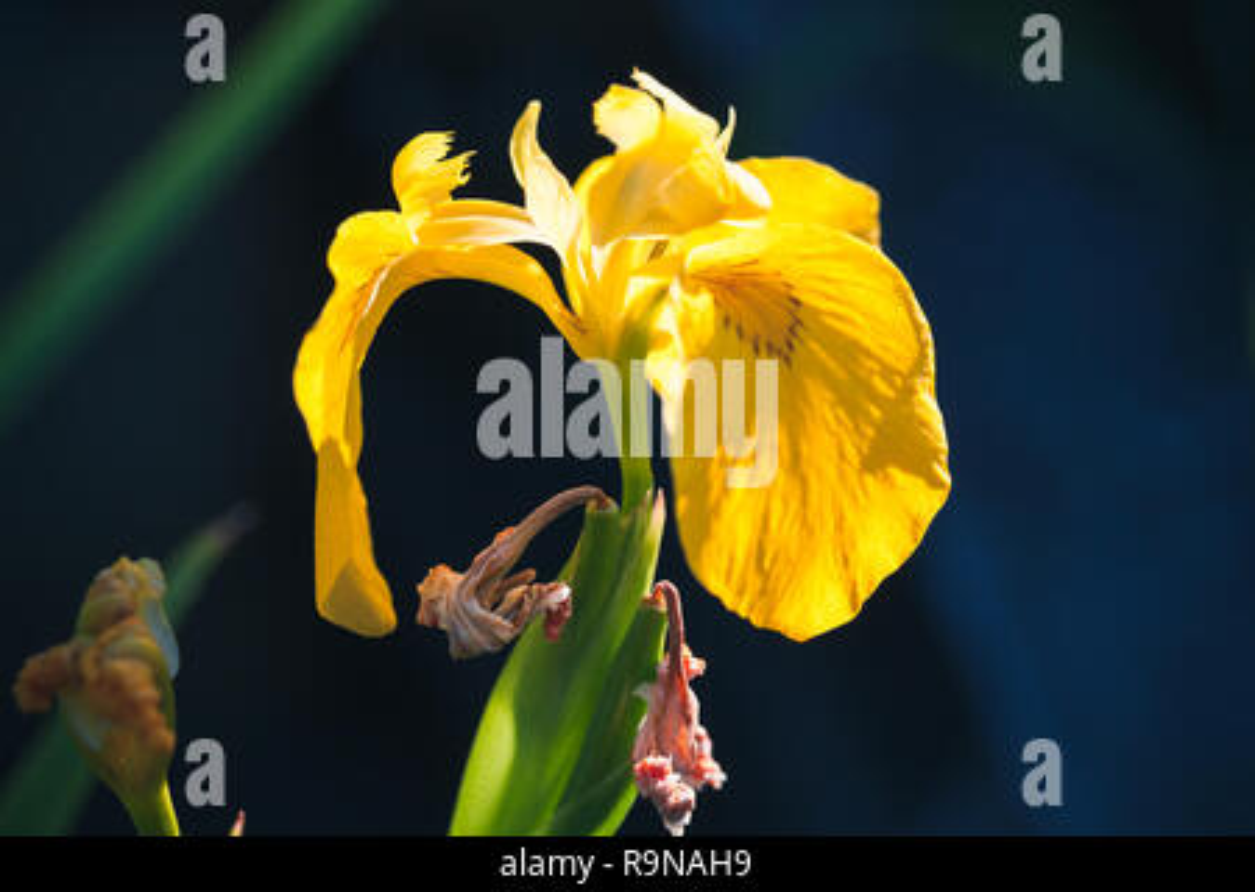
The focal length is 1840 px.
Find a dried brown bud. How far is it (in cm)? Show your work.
Location: (673, 728)
Edge pixels: (670, 583), (676, 834)
Size in the image = √((676 - 670)² + (834 - 583)²) = 251 px
Actual size ≈ 3.1 cm
Depth = focal length · actual size / size in the image = 1840 · 3.1 / 251 = 22.7 cm
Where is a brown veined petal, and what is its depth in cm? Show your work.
Location: (824, 425)
Edge pixels: (796, 224), (812, 631)
Size in the image = √((812 - 796)² + (631 - 224)²) = 407 px
Actual size ≈ 5.3 cm
Depth = focal length · actual size / size in the image = 1840 · 5.3 / 407 = 24.0 cm
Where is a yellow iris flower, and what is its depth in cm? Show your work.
Location: (684, 308)
Edge pixels: (333, 252), (941, 425)
Size in the image = √((941 - 333)² + (425 - 252)²) = 632 px
Actual size ≈ 8.1 cm
Depth = focal length · actual size / size in the image = 1840 · 8.1 / 632 = 23.6 cm
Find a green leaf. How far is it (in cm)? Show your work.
Location: (570, 695)
Edge pixels: (514, 832), (651, 491)
Size in the image = √((651 - 514)² + (832 - 491)²) = 367 px
Actual size ≈ 4.6 cm
Depth = focal length · actual size / size in the image = 1840 · 4.6 / 367 = 23.1 cm
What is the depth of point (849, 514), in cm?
23.7
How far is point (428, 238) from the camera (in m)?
0.237
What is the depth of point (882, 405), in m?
0.239
